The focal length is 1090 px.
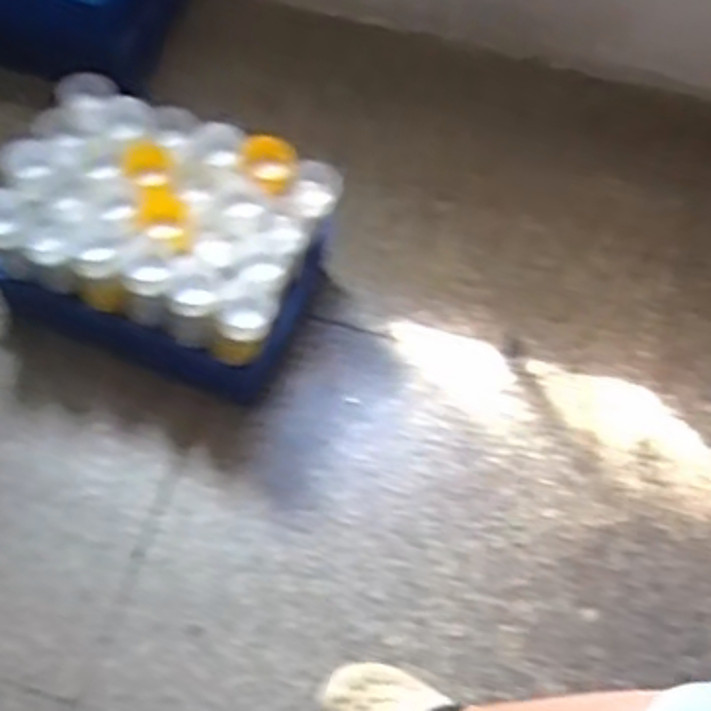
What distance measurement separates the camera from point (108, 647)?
1.27 meters

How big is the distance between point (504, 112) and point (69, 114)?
0.65 metres

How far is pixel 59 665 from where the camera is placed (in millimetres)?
1249

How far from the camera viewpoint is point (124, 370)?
1.42m

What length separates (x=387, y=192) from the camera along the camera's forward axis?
1.61 metres

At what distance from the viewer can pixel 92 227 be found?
4.343 ft

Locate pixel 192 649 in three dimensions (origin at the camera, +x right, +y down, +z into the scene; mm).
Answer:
(-194, 350, 1279)

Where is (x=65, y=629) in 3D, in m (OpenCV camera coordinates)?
(-0.345, 0.326, 1.275)

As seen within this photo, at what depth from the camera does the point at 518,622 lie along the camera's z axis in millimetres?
1316

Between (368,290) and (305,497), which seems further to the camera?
(368,290)

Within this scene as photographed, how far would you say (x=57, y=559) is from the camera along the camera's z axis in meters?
1.32

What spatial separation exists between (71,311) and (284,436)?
1.040 feet

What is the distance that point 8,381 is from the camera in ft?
4.67

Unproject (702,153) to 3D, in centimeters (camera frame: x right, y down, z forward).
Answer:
(49.8, -29.0, 159.2)

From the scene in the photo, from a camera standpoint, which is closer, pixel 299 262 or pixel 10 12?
pixel 299 262

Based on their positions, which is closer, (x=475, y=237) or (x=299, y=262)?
(x=299, y=262)

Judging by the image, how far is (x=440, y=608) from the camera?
1319 mm

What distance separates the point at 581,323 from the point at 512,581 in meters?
0.39

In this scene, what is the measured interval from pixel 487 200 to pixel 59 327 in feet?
2.10

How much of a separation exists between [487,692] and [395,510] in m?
0.25

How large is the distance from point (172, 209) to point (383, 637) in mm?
579
